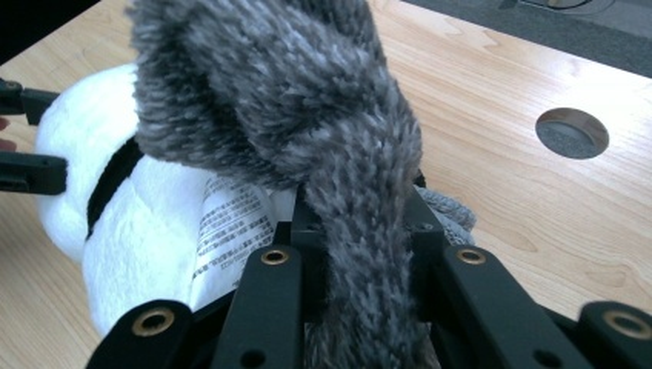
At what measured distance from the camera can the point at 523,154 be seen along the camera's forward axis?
25.2 cm

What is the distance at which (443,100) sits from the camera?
0.287 meters

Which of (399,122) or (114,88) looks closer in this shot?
(399,122)

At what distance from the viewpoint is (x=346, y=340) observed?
0.071 meters

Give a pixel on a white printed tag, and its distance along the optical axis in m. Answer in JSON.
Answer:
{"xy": [231, 223], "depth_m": 0.107}

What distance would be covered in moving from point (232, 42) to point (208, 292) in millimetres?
68

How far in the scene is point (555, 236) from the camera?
219 mm

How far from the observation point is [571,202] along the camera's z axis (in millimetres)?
229

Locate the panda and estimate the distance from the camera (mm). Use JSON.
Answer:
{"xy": [146, 231], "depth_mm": 127}

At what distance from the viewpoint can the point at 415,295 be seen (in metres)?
0.076

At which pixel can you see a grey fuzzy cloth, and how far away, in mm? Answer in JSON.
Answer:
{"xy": [269, 85], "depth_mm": 74}

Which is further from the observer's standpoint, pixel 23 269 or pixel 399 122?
pixel 23 269

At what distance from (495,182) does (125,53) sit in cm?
40.6

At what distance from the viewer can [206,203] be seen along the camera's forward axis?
0.384ft

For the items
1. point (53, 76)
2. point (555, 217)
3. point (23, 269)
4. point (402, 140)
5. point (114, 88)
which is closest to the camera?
point (402, 140)

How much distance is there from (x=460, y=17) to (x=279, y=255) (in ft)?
4.886

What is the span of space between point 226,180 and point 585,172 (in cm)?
25.2

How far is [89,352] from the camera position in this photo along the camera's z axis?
0.220 meters

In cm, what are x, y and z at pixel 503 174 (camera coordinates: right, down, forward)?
(13.2, -0.7, 24.6)

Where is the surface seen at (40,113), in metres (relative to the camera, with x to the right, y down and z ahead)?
(-0.198, -0.049, 0.231)
